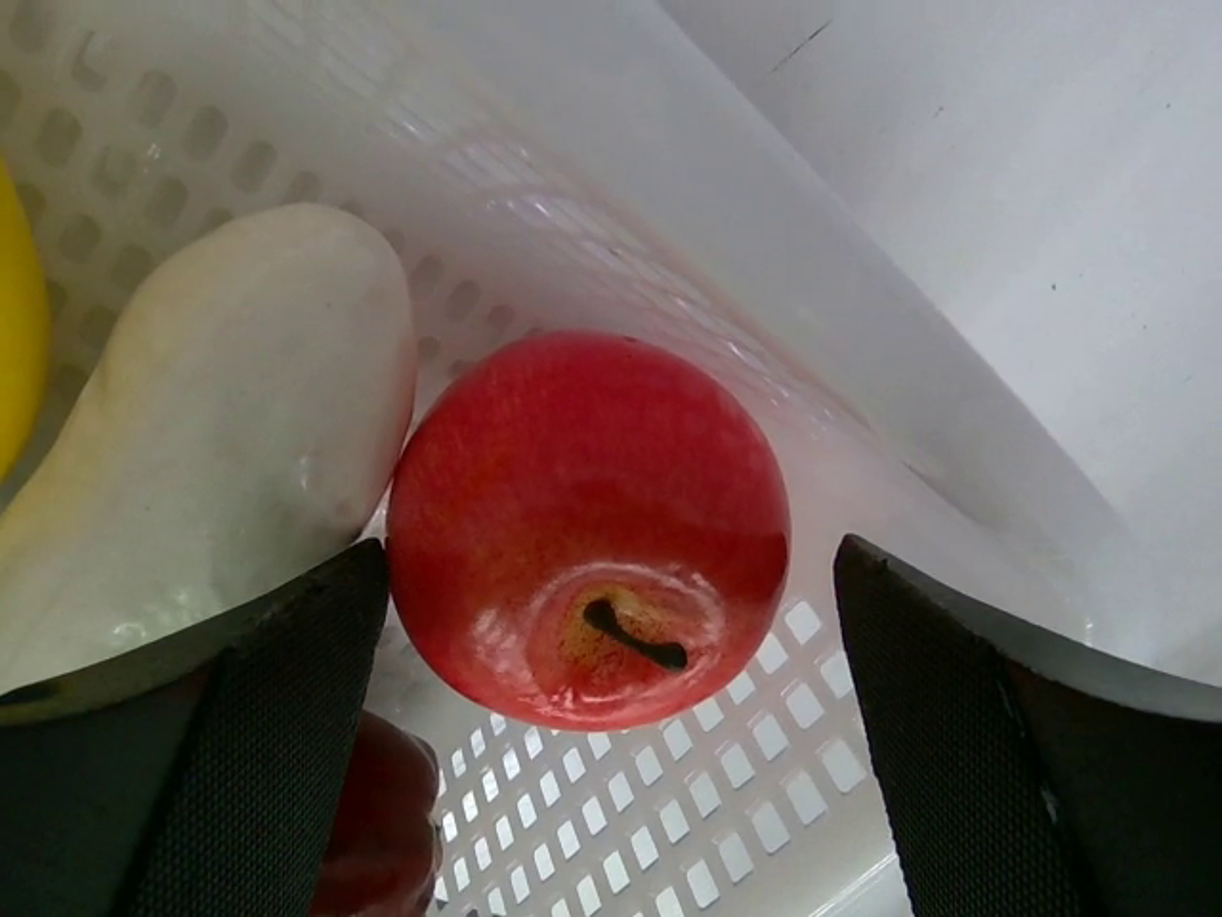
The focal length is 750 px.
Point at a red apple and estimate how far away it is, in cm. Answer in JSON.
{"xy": [589, 526], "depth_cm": 12.6}
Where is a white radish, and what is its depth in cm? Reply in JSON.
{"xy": [212, 440], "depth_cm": 12.0}
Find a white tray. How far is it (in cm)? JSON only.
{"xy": [575, 182], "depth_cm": 16.3}
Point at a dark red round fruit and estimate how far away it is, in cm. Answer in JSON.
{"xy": [384, 805], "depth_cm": 17.9}
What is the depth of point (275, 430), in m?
0.122
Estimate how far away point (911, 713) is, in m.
0.112
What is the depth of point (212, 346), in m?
0.116
